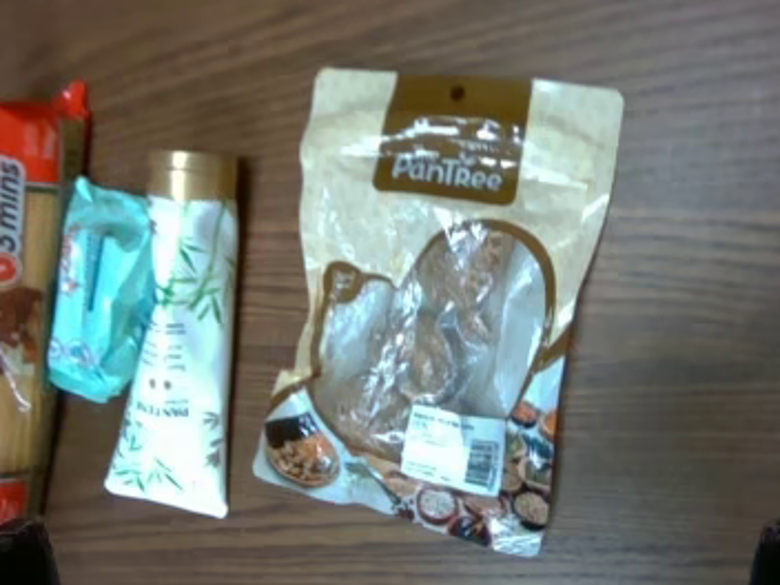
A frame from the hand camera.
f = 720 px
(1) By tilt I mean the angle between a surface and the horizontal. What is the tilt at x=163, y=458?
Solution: 25°
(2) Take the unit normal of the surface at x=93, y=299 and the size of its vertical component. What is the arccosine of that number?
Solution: 12°
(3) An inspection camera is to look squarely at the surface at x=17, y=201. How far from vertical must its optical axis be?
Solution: 58°
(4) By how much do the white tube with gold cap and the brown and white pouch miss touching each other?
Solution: 1.5 inches
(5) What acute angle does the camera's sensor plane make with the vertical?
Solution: 69°
